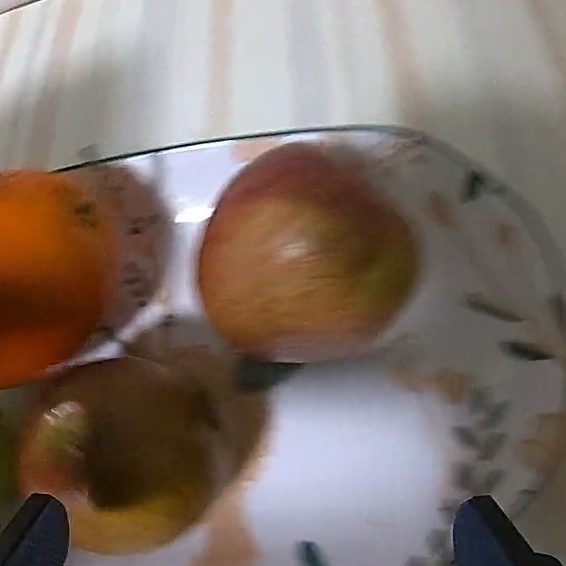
What's the z-distance of the dark red apple near (306,258) from the camera? A rough figure will do. Spell it out. Thirteen centimetres
Let's figure out how wide the dark red apple near (306,258) is. A rough figure will do. Spell it out. Six centimetres
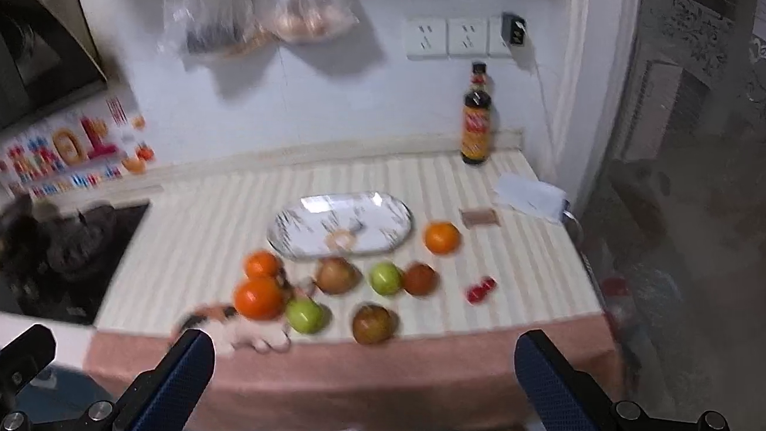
What's the z-distance of the brownish fruit near (374,323) from the camera? A rough figure will do. Spell it out. Fifty-two centimetres
Let's figure out how wide the brownish fruit near (374,323) is. A rough figure will do. Spell it out. Seven centimetres
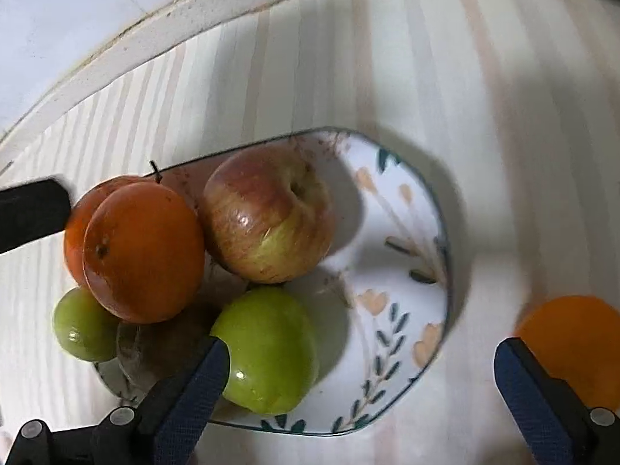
What's the z-distance of the apple near (263,207) from the camera? A rough figure will do. Spell it out. Fourteen centimetres
Let's figure out how wide the apple near (263,207) is. A rough figure will do. Spell it out. Six centimetres
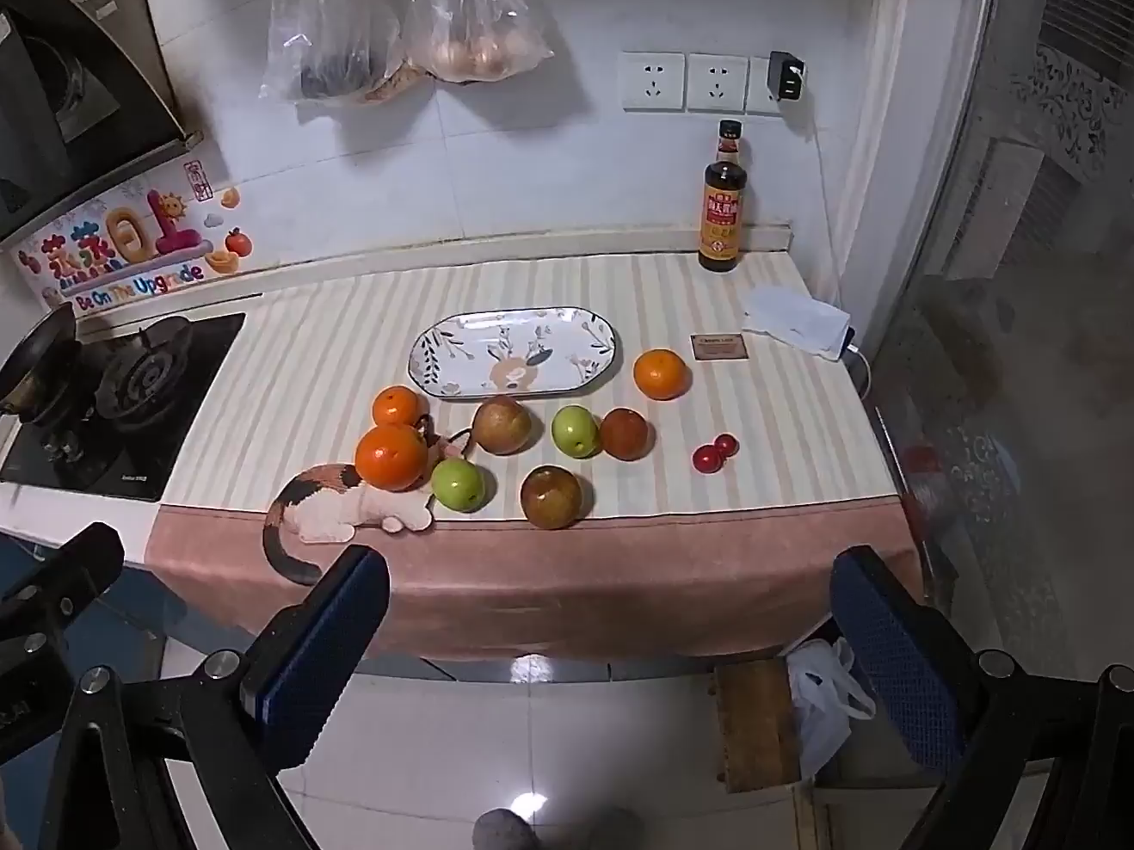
What's the z-distance of the sauce bottle from the camera? A rough figure will do. Spell it out. Seventy-one centimetres
